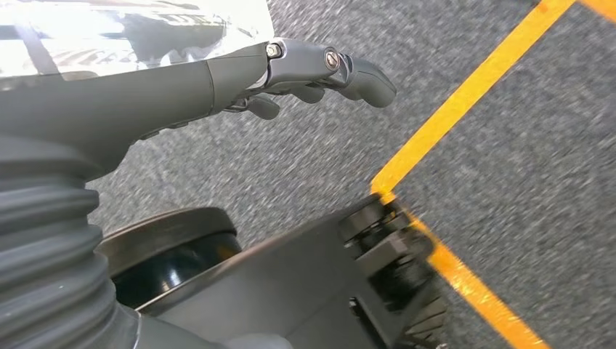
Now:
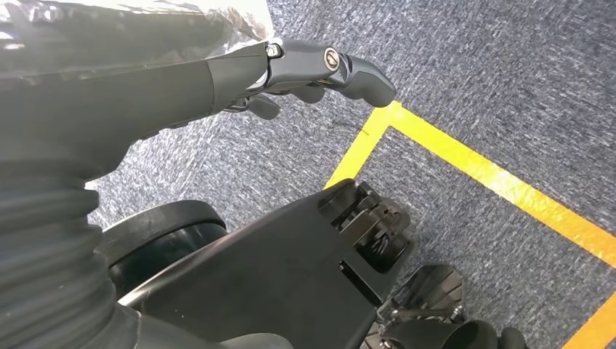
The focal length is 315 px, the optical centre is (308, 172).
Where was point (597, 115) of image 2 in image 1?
out of view
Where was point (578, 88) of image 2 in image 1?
out of view
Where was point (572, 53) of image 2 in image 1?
out of view
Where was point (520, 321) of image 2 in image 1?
out of view
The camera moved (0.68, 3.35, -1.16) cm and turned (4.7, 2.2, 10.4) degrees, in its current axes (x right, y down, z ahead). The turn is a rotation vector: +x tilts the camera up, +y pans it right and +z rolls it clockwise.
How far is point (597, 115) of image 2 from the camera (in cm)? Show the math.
Same point in image 1: out of view, so can't triangulate
Depth: about 44.6 cm
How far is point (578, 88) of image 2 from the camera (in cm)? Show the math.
Same point in image 1: out of view, so can't triangulate
Depth: about 45.5 cm
